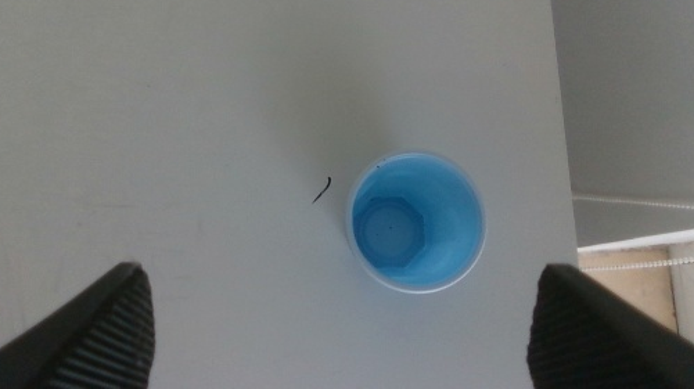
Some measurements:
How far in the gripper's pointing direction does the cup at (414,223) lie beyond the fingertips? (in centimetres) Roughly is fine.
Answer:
~24 centimetres
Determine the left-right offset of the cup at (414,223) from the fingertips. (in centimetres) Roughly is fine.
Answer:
right 6 centimetres
